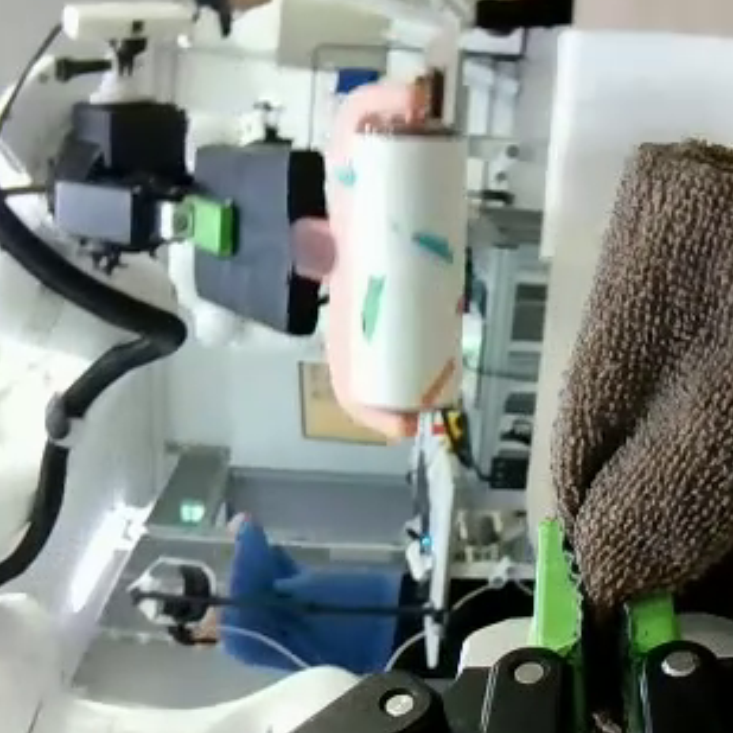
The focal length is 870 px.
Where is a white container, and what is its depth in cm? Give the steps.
Pixel: (404, 245)
Edge pixels: (399, 411), (409, 134)
Size in the image = √((409 − 399)² + (411 − 134)²) = 277 px
Real size ≈ 9.7 cm
Distance from the camera = focal length × real size ÷ size in the image = 870 × 9.7 ÷ 277 = 30.5 cm
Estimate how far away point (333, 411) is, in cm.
302.0
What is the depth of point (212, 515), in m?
5.111
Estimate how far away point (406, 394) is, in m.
0.306
